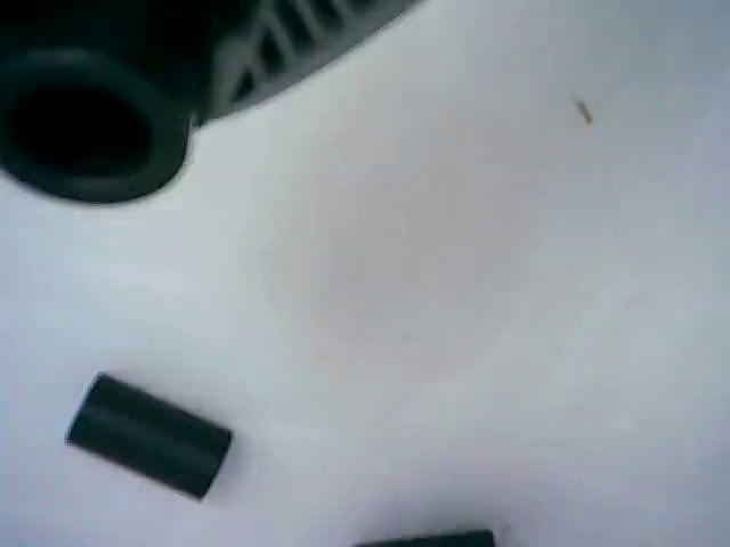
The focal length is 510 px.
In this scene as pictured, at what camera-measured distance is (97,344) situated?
231mm

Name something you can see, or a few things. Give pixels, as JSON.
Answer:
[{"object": "black sleeve", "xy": [86, 132]}]

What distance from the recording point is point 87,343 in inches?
9.07

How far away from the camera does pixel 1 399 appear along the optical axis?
21.9 cm

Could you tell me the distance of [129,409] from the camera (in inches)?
8.58

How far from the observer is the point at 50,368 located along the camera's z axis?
0.23 meters
